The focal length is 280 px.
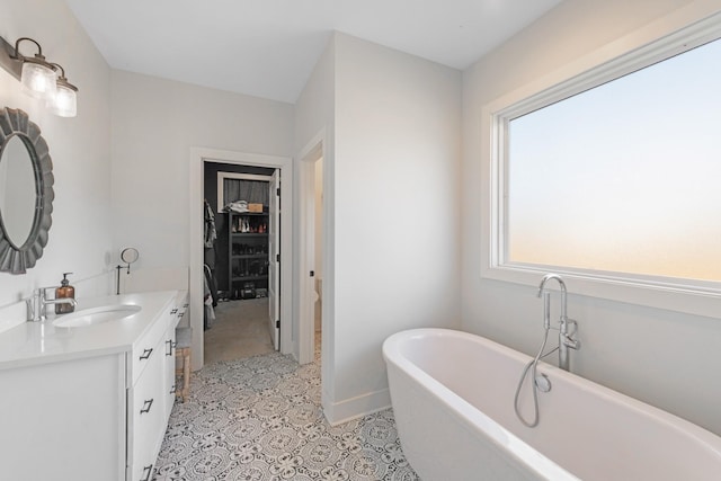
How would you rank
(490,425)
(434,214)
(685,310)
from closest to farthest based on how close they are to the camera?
(490,425) < (685,310) < (434,214)

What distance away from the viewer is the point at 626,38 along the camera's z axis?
141cm

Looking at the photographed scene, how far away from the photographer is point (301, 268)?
277 centimetres

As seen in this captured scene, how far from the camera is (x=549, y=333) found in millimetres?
1743

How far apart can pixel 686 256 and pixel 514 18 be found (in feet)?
5.45

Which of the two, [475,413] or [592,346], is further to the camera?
[592,346]

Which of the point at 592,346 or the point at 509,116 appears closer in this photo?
the point at 592,346

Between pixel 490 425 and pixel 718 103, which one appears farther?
pixel 718 103

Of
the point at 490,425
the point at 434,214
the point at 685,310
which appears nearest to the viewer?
the point at 490,425

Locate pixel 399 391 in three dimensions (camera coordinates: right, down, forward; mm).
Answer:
(208, 807, 1521)

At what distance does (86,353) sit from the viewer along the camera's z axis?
1.02 metres

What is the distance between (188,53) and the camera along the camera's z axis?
2225 mm

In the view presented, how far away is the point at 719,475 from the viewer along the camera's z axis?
92 cm

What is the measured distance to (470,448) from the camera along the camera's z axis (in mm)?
1075

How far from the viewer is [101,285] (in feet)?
7.18

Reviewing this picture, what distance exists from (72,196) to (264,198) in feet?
12.6

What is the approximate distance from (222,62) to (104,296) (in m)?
2.00

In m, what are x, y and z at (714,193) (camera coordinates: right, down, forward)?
(1.54, -0.21, 1.24)

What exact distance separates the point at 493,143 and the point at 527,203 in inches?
20.0

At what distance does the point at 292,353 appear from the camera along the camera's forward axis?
2.99 meters

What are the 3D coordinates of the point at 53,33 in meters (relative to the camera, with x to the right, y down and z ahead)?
(-1.73, -1.17, 1.61)

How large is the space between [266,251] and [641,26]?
547cm

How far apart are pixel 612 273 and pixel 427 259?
1103 mm
